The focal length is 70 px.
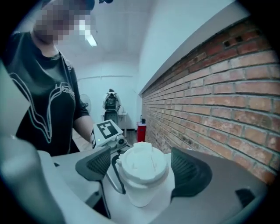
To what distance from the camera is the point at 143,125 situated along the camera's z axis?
1.63 metres

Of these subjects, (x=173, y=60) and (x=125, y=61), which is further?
(x=125, y=61)

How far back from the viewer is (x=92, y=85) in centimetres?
205.1

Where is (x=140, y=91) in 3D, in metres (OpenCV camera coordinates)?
(0.018, -0.573, 1.813)

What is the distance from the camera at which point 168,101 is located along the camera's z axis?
28.05 inches

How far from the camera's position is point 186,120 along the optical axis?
44.0 centimetres

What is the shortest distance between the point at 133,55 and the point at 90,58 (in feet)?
5.75

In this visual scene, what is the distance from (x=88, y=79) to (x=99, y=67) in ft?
1.96

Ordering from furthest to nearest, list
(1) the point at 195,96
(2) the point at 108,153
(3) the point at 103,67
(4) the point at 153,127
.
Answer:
1. (3) the point at 103,67
2. (4) the point at 153,127
3. (1) the point at 195,96
4. (2) the point at 108,153

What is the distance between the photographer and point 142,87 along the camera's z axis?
144.9 centimetres

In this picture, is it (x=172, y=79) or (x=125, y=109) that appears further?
(x=125, y=109)

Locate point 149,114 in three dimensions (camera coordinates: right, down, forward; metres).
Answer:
(0.199, 0.063, 1.455)

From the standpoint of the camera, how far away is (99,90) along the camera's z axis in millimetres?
2132

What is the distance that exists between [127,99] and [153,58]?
5.708ft

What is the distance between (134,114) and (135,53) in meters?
2.50

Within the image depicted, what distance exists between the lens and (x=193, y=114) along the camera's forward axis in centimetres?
37.9

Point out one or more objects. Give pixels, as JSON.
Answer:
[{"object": "white lid", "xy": [142, 164]}]

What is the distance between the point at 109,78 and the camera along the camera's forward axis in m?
2.16
